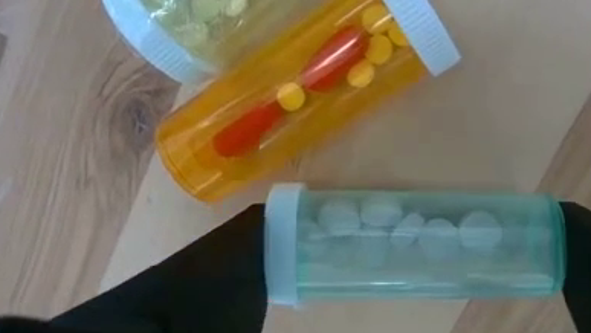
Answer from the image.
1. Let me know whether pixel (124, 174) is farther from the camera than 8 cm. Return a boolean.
True
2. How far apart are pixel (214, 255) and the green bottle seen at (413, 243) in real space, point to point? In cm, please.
The distance is about 4.2 cm.
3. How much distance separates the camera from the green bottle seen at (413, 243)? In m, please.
Close to 0.103 m.
